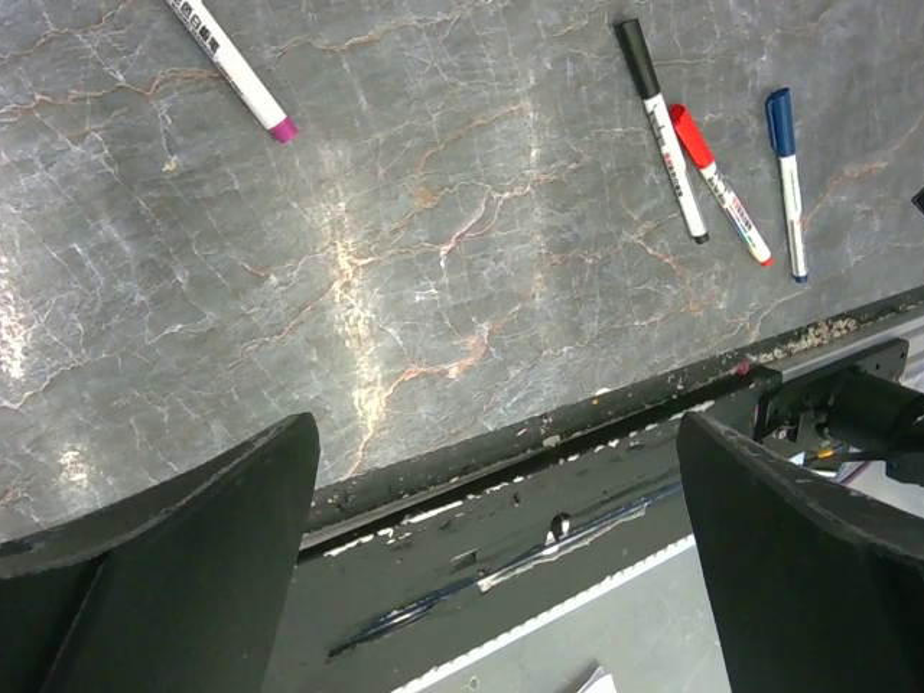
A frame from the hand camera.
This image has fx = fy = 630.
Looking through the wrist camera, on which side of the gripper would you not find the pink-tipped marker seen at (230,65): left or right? Right.
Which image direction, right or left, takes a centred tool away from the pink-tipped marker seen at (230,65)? Right.
